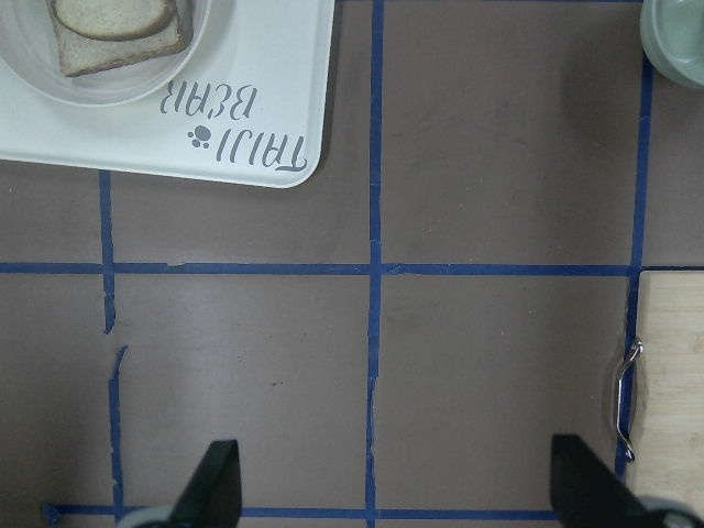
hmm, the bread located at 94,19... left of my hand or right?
The answer is left.
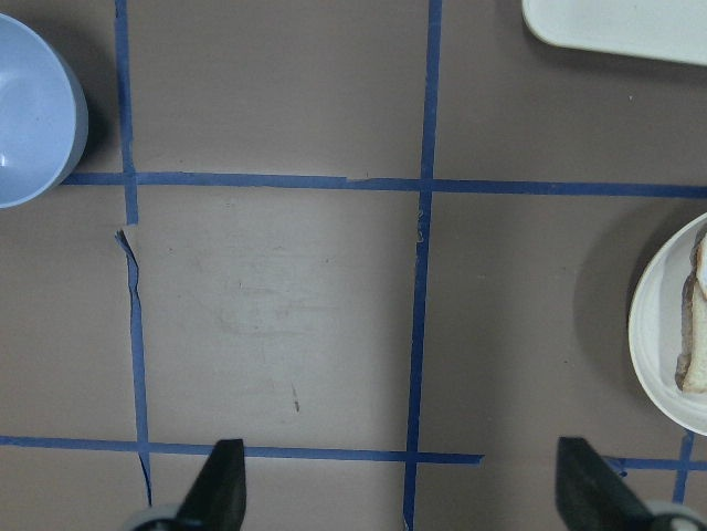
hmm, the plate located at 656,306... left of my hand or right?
The answer is right.
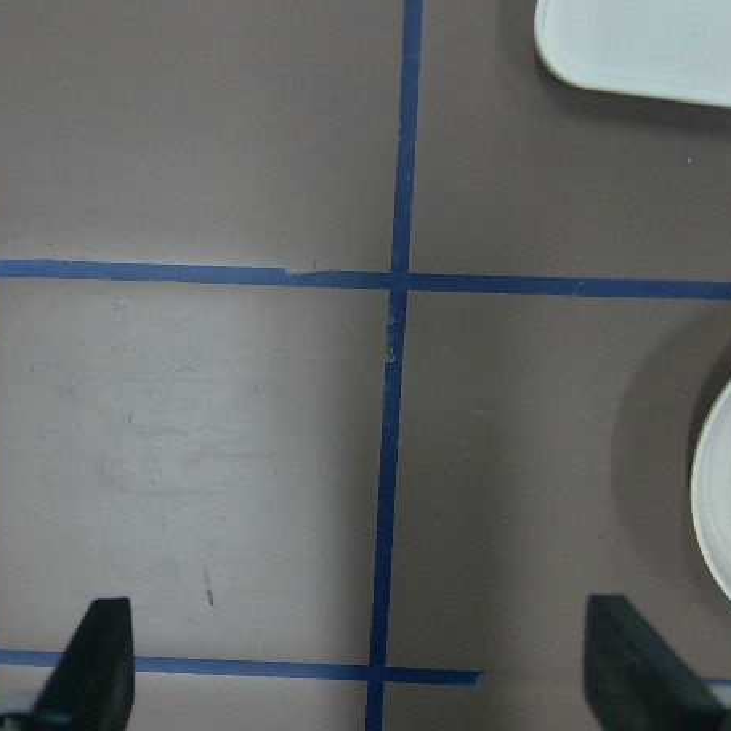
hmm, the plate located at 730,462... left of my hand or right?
The answer is right.
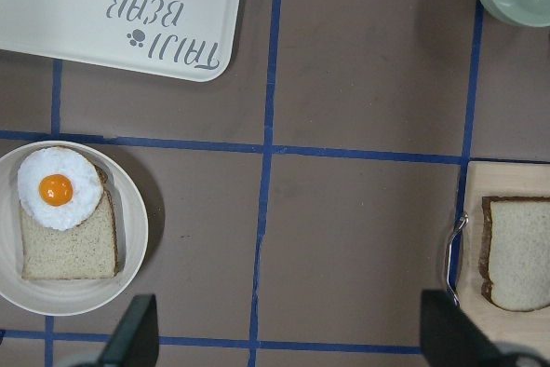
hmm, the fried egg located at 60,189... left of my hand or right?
The answer is left.
